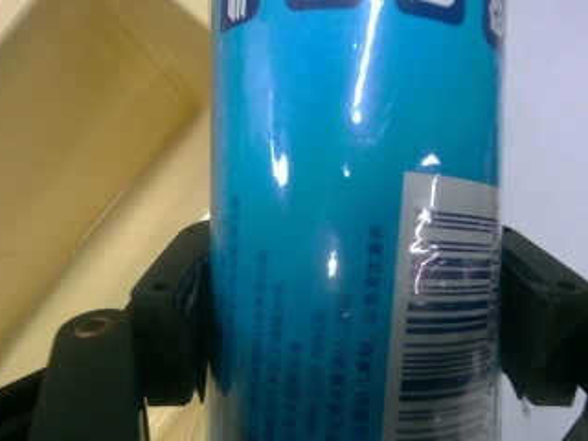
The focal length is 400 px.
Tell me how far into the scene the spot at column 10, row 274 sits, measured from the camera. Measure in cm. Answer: 23.4 centimeters or so.
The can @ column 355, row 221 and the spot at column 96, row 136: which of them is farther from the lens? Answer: The spot at column 96, row 136 is the more distant one.
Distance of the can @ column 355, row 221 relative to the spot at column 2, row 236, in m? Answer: They're about 0.215 meters apart.
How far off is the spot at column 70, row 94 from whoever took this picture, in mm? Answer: Around 182 millimeters.
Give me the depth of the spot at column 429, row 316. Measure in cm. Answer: About 6.2 centimeters.
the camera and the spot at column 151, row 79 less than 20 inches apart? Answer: yes
